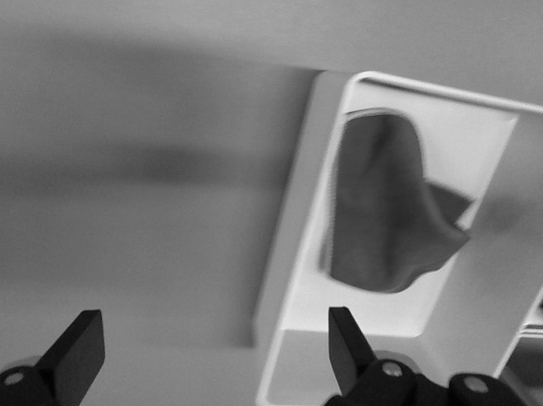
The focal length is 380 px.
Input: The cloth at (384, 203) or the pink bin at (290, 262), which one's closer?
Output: the pink bin
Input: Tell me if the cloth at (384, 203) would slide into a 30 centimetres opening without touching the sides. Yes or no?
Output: yes
